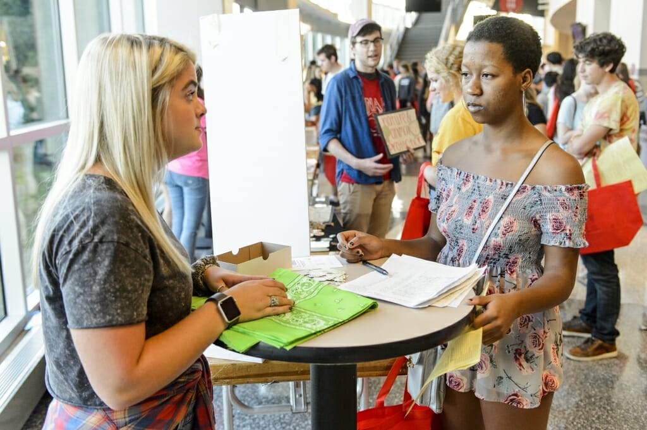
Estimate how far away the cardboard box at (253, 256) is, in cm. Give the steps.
Edge pixels: (217, 258), (291, 258)
Physical size ≈ 19.9 cm
Size in pixels = 291 - 217 = 74 px
Focal length ≈ 620 px
Distance from the camera = focal length * physical size / size in pixels = 620 * 19.9 / 74 = 166.7 cm
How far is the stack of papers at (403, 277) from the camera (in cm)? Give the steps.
Edge pixels: (339, 287), (485, 267)
Physical size ≈ 33.4 cm
Size in pixels = sqrt((485 - 339)^2 + (287 - 267)^2) = 147 px
Distance from the camera = focal length * physical size / size in pixels = 620 * 33.4 / 147 = 140.9 cm
